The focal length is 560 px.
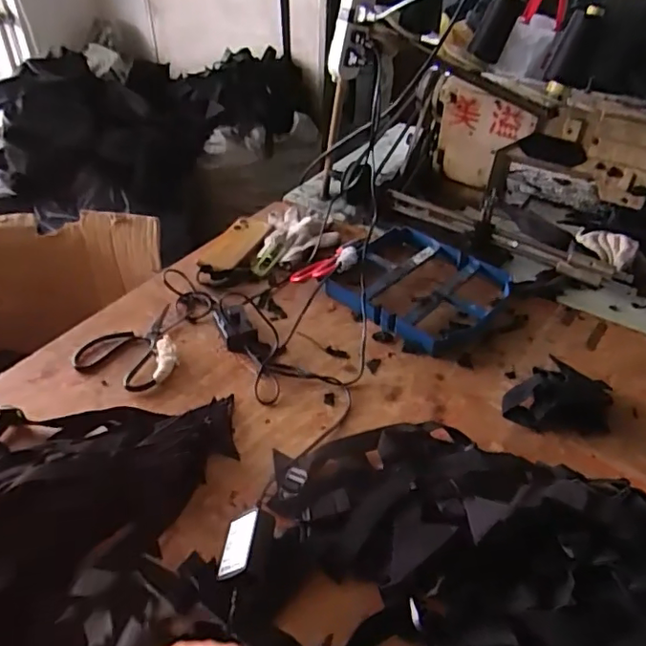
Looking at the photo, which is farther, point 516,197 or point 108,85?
point 108,85

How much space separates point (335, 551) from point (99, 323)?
472 millimetres

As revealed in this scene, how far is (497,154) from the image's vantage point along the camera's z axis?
1.07 meters

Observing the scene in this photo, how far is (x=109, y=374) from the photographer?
75.0 centimetres

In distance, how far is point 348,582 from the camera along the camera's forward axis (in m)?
0.55

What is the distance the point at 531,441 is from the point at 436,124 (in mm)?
685

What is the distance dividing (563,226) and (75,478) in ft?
2.96

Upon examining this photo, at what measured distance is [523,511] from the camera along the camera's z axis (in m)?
0.58

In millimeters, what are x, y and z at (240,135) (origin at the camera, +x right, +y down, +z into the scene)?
(-233, -530, 1587)

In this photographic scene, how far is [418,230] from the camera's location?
102.0 cm

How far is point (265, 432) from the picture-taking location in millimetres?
701

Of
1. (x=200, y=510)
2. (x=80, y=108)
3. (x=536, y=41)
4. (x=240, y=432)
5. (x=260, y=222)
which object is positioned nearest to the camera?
(x=200, y=510)

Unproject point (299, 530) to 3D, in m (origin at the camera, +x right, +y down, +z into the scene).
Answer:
(-0.025, 0.218, 0.589)

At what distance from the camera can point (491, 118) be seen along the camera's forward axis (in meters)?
1.02

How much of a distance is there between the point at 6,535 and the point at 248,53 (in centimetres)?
144.3

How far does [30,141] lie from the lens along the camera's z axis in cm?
139.3

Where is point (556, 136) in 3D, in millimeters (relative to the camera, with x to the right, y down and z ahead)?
(416, -333, 1001)

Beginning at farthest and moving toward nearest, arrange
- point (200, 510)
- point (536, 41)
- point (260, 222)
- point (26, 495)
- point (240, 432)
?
1. point (536, 41)
2. point (260, 222)
3. point (240, 432)
4. point (200, 510)
5. point (26, 495)

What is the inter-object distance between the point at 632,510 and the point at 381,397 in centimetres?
31.3

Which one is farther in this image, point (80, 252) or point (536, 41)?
point (536, 41)

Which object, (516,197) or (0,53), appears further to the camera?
(0,53)

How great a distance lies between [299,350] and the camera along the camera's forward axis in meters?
0.80
